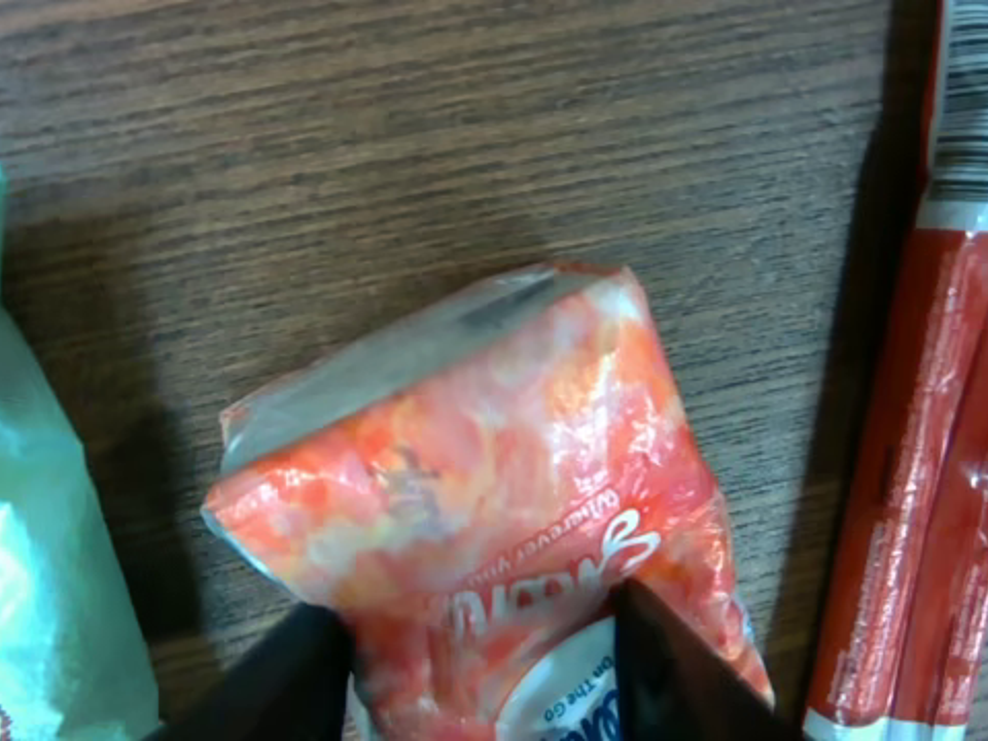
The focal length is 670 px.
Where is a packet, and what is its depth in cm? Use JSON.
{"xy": [468, 476], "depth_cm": 7.5}
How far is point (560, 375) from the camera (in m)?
0.075
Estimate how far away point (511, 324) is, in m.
0.076
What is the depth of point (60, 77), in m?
0.080
